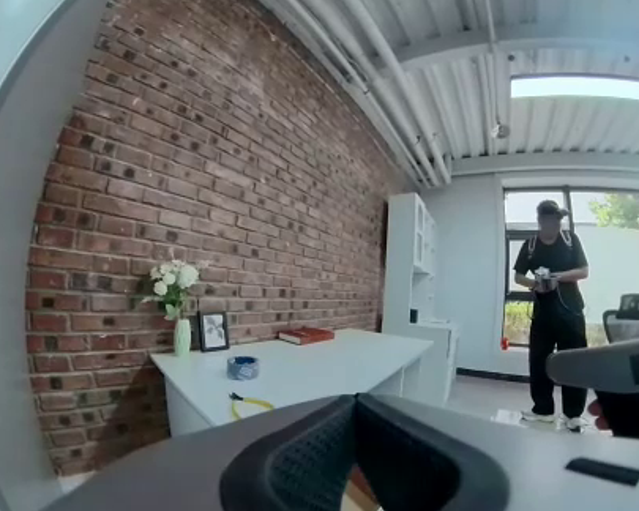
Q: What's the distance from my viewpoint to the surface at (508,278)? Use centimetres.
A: 260.9
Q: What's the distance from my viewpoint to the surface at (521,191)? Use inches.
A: 107.2
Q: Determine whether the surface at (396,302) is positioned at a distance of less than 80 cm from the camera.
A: no
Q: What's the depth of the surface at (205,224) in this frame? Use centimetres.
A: 88.1
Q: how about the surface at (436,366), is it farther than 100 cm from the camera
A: yes
